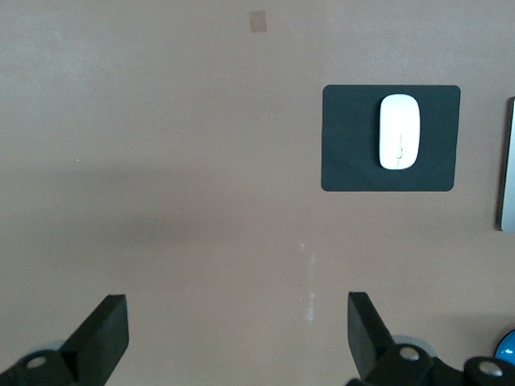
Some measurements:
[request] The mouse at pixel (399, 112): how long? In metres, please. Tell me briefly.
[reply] Approximately 0.111 m.
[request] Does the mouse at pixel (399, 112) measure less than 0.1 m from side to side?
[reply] Yes.
